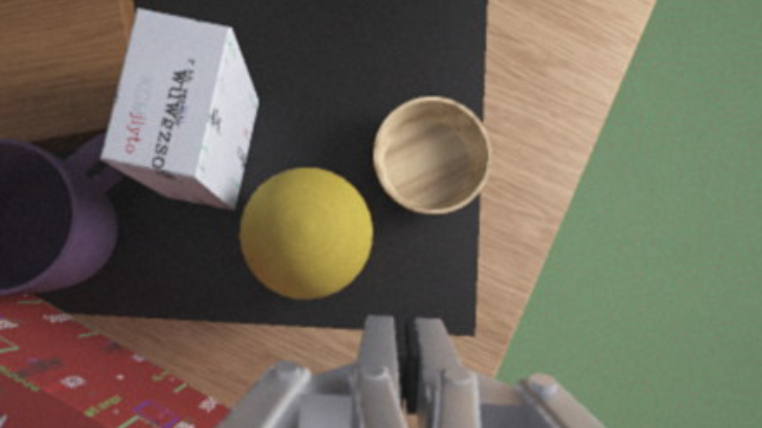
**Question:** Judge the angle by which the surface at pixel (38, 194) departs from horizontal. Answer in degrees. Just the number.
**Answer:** 0

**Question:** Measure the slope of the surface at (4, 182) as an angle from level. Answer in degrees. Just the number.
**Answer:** 85

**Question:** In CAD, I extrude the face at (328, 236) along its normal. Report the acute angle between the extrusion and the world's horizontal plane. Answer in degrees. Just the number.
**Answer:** 69

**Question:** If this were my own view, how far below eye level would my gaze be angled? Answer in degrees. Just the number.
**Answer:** 82

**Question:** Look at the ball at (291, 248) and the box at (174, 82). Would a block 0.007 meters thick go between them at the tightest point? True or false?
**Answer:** true

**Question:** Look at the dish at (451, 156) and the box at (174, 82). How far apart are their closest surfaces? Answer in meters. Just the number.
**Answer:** 0.069

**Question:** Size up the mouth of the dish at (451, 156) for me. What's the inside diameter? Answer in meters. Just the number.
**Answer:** 0.059

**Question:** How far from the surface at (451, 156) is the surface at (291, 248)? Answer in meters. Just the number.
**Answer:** 0.119

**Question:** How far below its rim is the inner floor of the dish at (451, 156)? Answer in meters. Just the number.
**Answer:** 0.022

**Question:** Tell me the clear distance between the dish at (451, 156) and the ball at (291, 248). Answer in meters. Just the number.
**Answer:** 0.015

